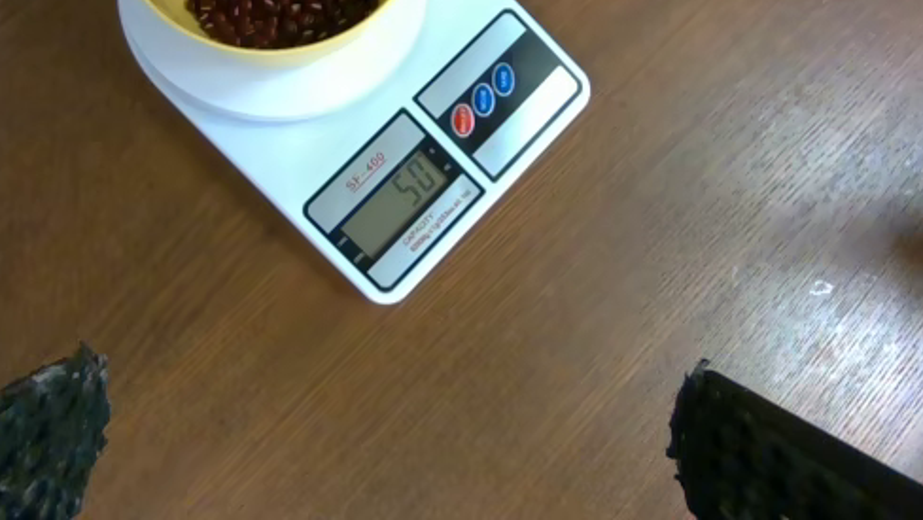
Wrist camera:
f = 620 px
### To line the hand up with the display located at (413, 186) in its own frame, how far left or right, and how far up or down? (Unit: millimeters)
It's 6 mm to the right and 56 mm down in the gripper's frame.

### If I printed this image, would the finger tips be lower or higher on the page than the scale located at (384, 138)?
In the image, the finger tips appear lower than the scale located at (384, 138).

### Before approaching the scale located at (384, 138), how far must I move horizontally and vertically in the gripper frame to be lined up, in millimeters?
To line the gripper up with the scale located at (384, 138) in its own frame, it should move 7 mm to the left and 36 mm down.

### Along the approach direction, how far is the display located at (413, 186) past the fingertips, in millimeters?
Still 186 mm.

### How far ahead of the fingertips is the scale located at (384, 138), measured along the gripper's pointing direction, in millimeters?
195 mm in the pointing direction.

